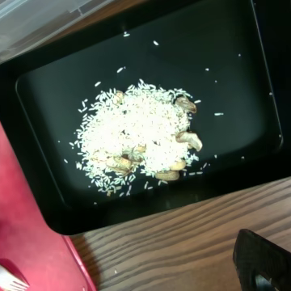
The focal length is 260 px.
Input: How far do the fingertips need to slide left or right to match up with the black tray at (x=256, y=162)?
Output: 6.0 in right, roughly.
Input: Is the gripper going to be short of the black tray at (x=256, y=162) even after moving 20 in in the direction it points?
Output: no
